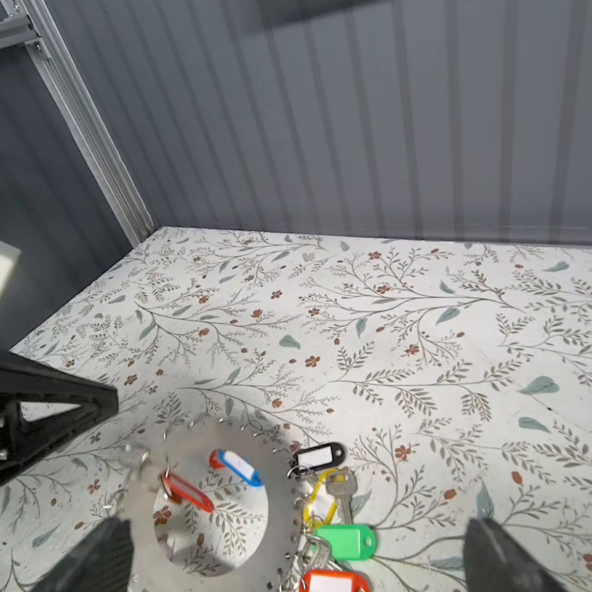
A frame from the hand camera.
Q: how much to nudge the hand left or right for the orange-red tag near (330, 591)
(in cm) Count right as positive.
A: +2.3
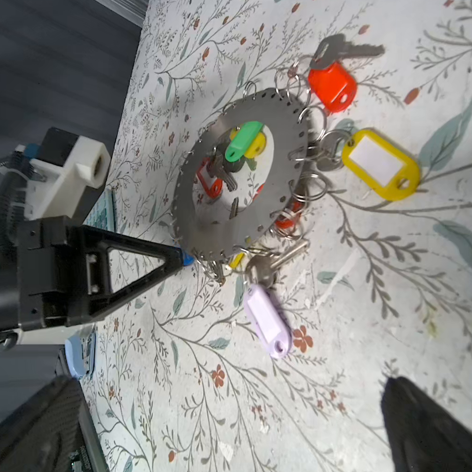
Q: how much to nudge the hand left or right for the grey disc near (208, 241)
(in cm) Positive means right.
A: -1.6
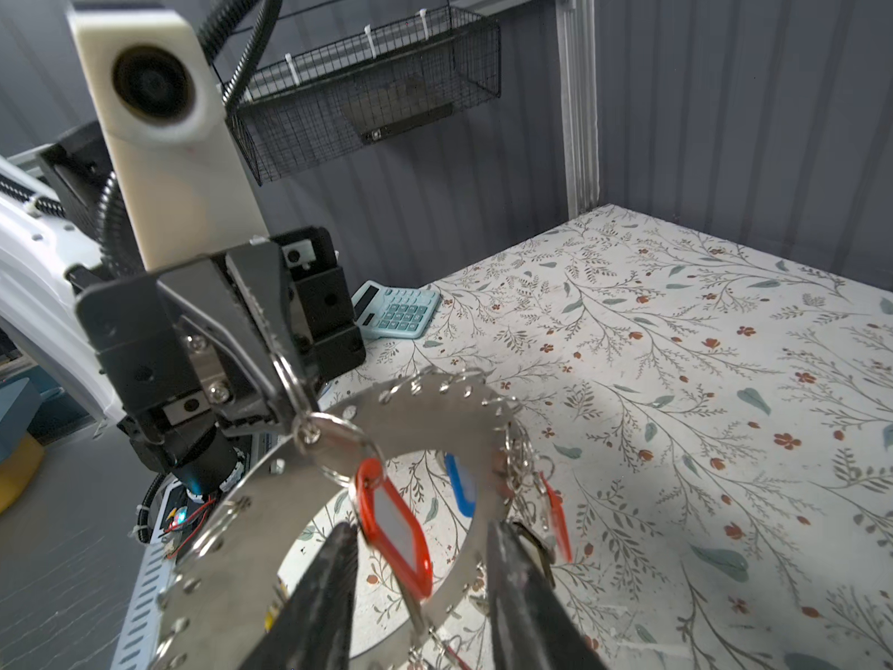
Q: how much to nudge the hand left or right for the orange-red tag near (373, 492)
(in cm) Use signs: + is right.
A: -1.2
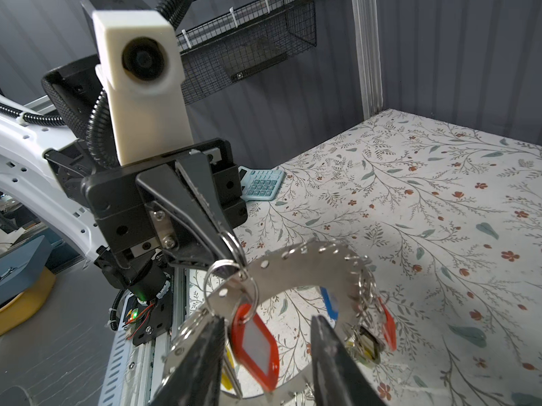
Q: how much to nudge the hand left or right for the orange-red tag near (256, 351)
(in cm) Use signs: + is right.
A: -0.4
